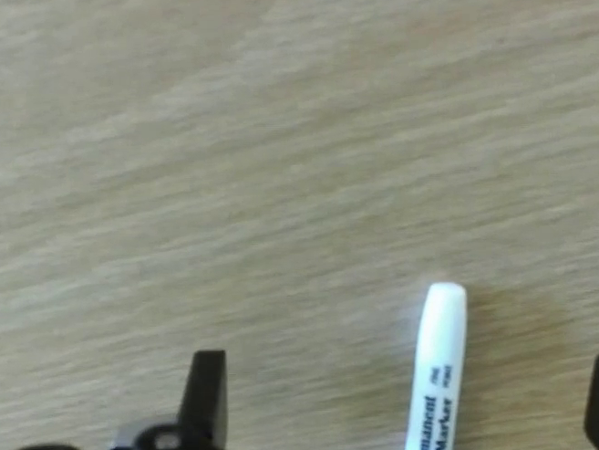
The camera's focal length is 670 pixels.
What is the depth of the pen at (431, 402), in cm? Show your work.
Physical span ≈ 1.2 cm
Endpoints: (411, 400), (458, 405)
Apparent span = √((458 - 411)² + (405 - 400)²) = 47 px
Depth = focal length × physical span / apparent span = 670 × 1.2 / 47 = 17.1 cm
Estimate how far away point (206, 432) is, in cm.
12.5
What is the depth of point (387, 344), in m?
0.176
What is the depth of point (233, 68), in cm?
15.0
